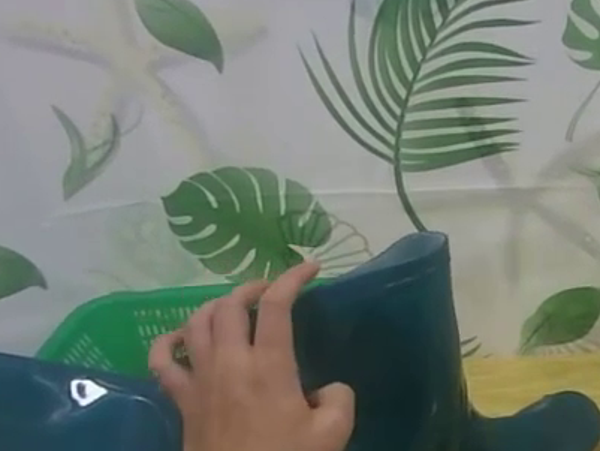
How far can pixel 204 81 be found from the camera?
67.1 centimetres

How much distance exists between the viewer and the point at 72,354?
759 mm

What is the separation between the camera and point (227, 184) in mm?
725

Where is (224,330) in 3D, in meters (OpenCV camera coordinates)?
(-0.039, 0.065, 0.456)

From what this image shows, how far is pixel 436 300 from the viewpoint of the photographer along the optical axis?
1.578 ft

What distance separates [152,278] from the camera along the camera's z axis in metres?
0.798

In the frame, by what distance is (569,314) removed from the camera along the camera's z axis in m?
0.703

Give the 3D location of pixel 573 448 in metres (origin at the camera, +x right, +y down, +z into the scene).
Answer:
(0.202, 0.188, 0.550)

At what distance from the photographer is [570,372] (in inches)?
27.31

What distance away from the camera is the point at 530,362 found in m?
0.727

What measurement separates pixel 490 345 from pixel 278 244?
23.0cm

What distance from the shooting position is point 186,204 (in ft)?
2.443

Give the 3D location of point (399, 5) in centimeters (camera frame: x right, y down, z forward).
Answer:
(7.5, -18.2, 59.0)
